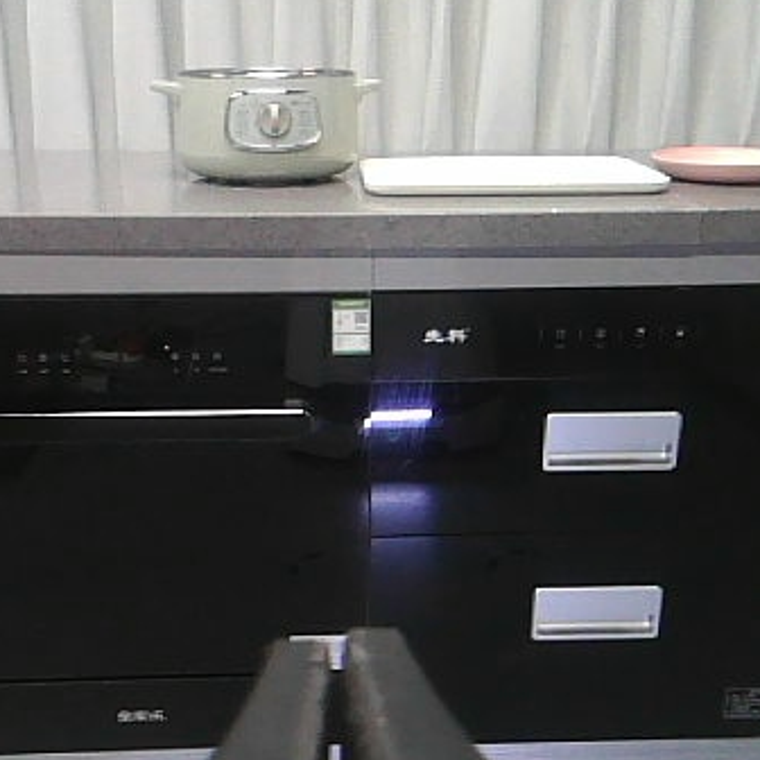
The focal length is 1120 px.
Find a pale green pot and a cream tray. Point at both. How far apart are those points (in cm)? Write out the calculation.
Pale green pot: at (265, 123), depth ~ 138.6 cm
Cream tray: at (512, 173), depth ~ 151.1 cm
Offset in the image plane ~ 32.7 cm
Depth offset = 151.1 - 138.6 = 12.5 cm
Straight-line distance = sqrt(offset in the image plane**2 + depth offset**2) = sqrt(32.7**2 + 12.5**2) = 35.0 cm
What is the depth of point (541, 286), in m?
1.293
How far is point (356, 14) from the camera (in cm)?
176.6
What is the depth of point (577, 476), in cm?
138.0
